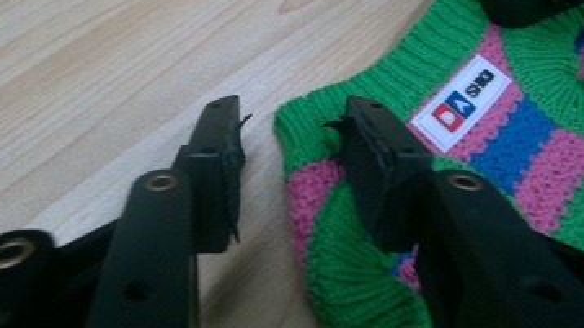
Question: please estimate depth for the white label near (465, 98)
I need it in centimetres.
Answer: roughly 11 cm

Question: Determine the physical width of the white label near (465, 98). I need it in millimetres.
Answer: roughly 14 mm

